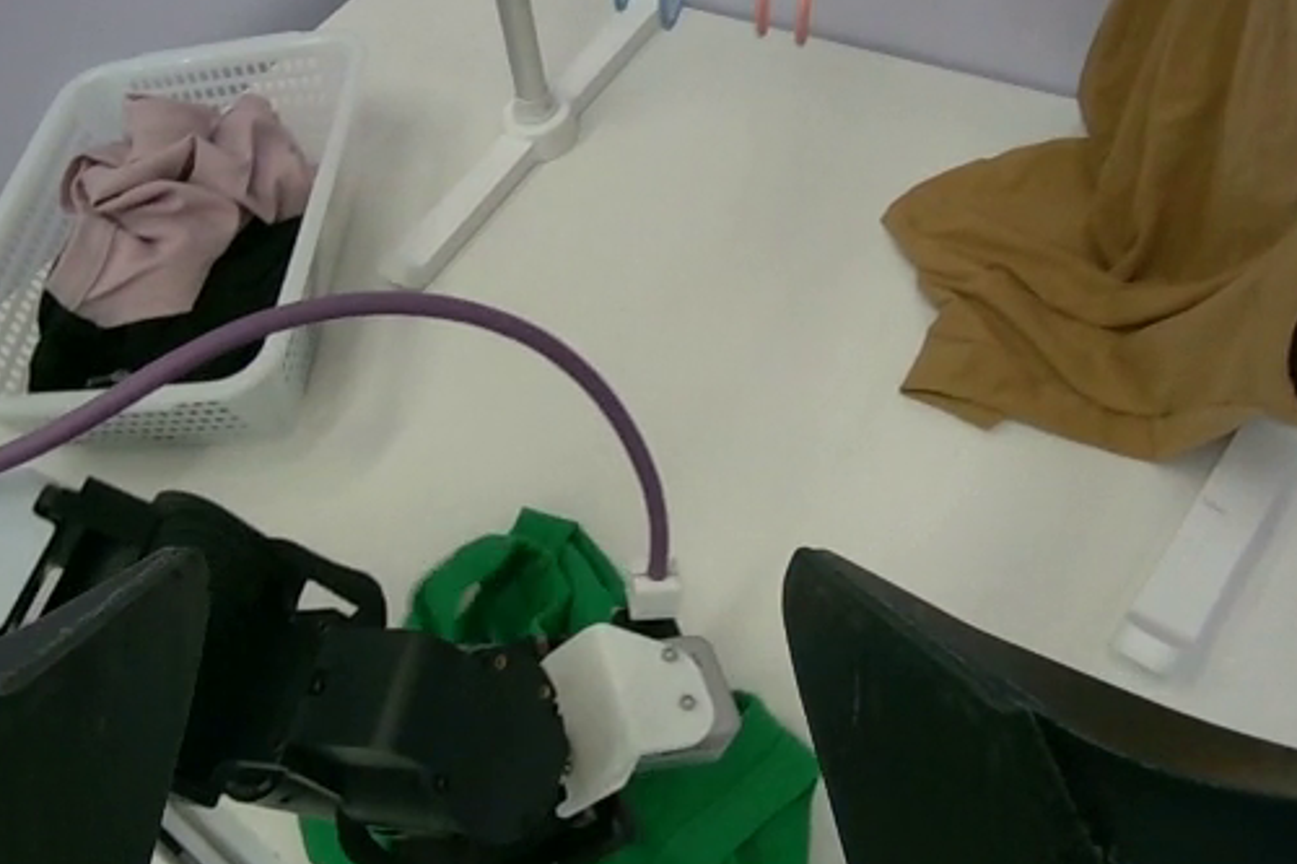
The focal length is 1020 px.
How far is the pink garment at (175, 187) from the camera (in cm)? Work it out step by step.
Real span ≈ 20.0 cm
Edges: (53, 291), (271, 108)
Apparent span = sqrt((271 - 53)^2 + (291 - 108)^2) = 285 px
Depth = focal length * real span / apparent span = 1020 * 20.0 / 285 = 71.6 cm
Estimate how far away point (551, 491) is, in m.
0.618
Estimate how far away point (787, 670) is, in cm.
52.4
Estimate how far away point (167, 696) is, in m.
0.131
